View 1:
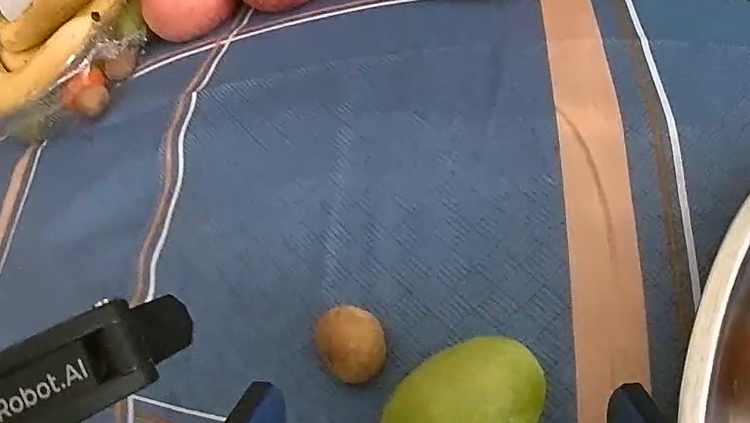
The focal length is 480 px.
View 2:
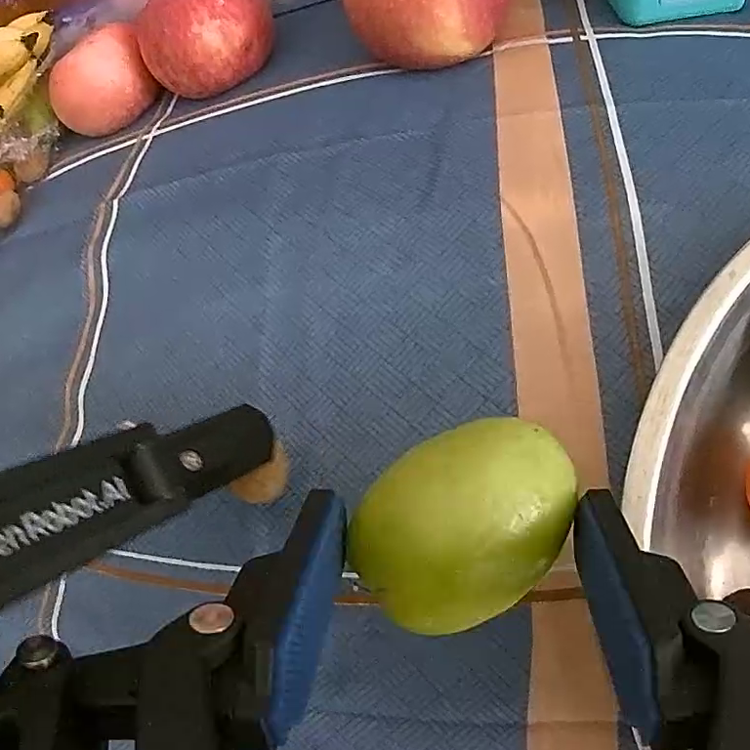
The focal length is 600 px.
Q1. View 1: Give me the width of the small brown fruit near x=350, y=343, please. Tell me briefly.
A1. Around 24 mm across.

